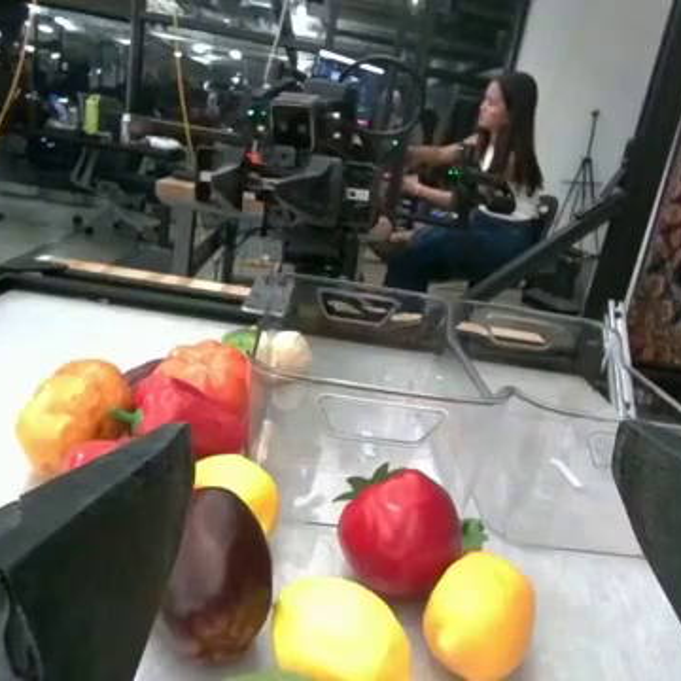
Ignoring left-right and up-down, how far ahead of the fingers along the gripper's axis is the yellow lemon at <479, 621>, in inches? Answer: 4.7 inches
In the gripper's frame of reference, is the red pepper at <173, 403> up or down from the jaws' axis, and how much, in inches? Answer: Down: 4.2 inches
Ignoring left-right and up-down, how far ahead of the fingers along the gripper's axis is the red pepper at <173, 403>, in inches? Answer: 9.8 inches
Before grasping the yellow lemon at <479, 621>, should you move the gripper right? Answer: Yes
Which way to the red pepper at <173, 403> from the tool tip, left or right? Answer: Left
